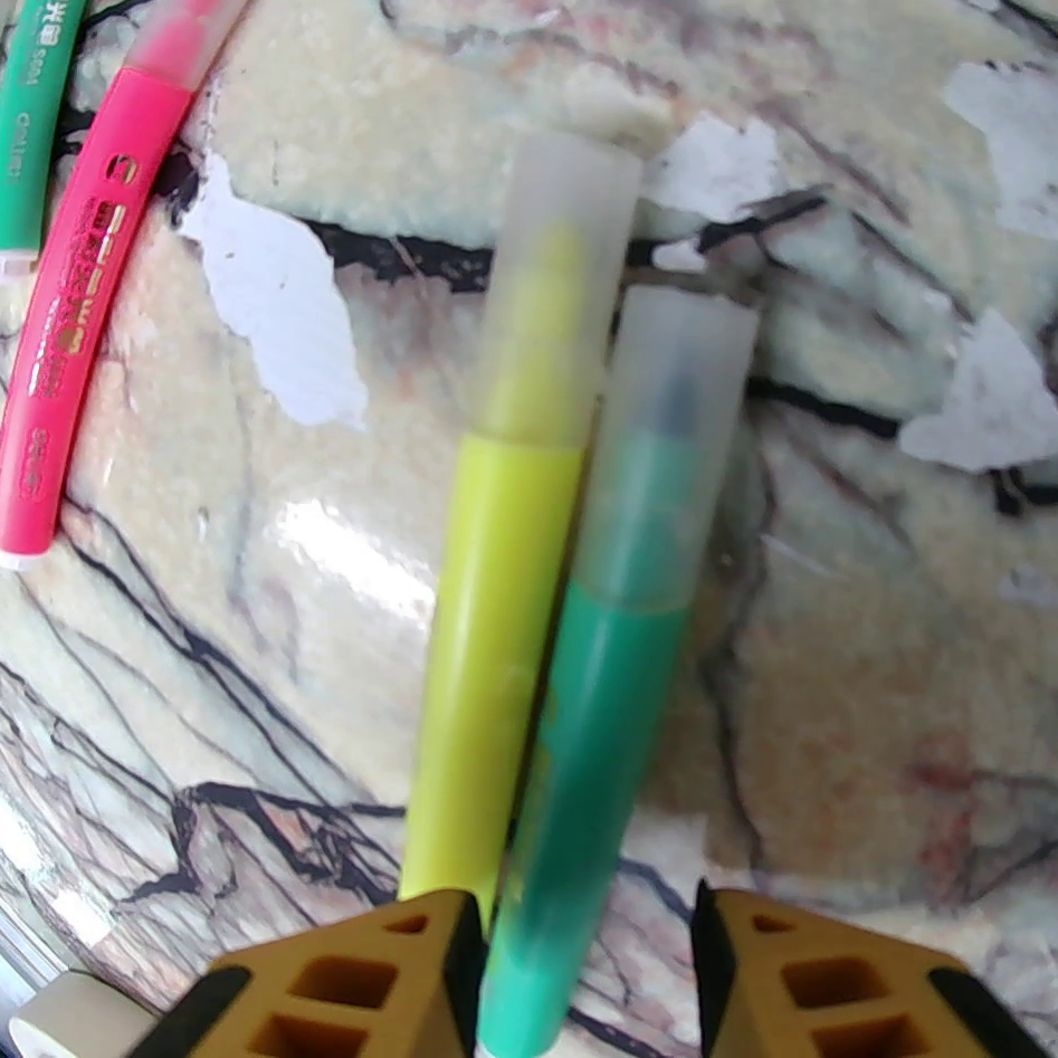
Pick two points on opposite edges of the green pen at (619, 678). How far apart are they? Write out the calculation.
Physical size ≈ 1.5 cm
Edge pixels: (551, 665), (668, 689)
Size in the image = √((668 − 551)² + (689 − 665)²) = 119 px
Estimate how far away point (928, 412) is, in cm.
8.5
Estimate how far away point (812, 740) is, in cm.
9.6
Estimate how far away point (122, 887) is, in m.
0.14
